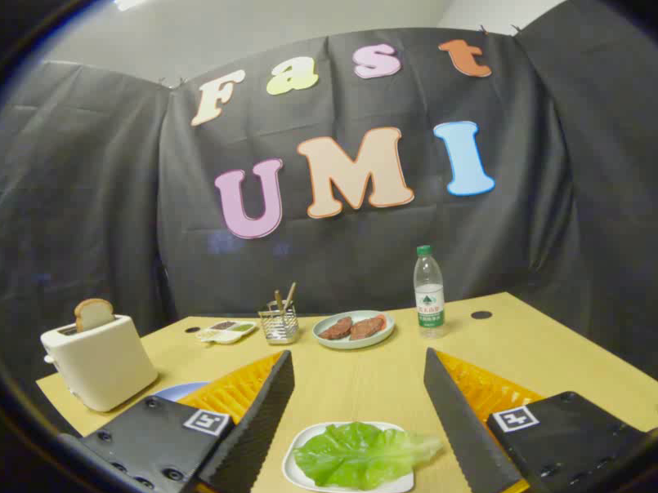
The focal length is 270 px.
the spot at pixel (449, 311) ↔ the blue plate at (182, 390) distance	0.689 metres
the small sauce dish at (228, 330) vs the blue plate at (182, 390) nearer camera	The blue plate
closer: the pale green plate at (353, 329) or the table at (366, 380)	The table
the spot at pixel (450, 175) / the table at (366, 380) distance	0.779 metres
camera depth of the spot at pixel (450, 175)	0.827 metres
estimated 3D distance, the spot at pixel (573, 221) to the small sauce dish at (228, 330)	1.246 metres
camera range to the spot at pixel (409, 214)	0.877 metres
